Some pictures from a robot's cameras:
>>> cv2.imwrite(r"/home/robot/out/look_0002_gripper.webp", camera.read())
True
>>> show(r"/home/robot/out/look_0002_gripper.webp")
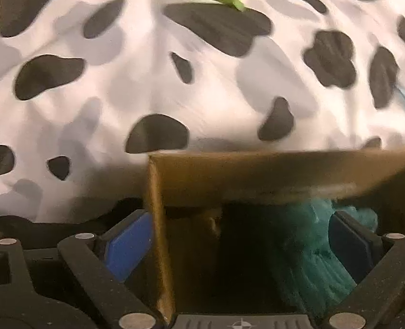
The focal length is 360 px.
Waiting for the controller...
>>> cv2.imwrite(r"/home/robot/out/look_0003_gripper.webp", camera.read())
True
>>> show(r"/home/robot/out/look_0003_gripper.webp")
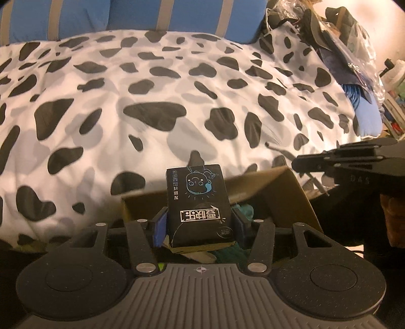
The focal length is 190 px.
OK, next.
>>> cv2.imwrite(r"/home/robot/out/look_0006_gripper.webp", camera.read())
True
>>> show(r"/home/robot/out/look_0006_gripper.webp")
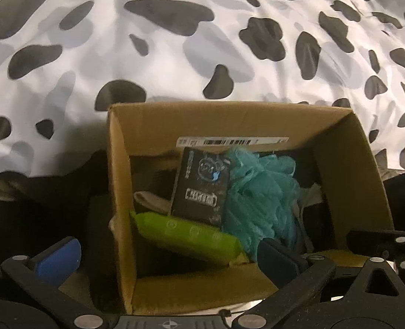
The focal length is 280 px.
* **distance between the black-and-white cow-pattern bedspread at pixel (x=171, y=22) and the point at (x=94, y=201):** 23.6 centimetres
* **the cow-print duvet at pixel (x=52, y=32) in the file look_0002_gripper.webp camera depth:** 27.0 centimetres
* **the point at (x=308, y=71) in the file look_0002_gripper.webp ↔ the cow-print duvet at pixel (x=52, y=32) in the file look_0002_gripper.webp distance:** 23.5 centimetres
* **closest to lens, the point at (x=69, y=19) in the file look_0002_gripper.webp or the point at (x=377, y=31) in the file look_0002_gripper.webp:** the point at (x=69, y=19) in the file look_0002_gripper.webp
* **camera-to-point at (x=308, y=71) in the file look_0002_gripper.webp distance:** 31.3 centimetres
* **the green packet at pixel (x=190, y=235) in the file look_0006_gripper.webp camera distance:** 22.1 centimetres
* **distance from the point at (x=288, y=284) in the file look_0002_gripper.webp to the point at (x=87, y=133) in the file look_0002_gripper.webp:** 20.8 centimetres
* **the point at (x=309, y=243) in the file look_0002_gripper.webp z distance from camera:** 29.6 centimetres
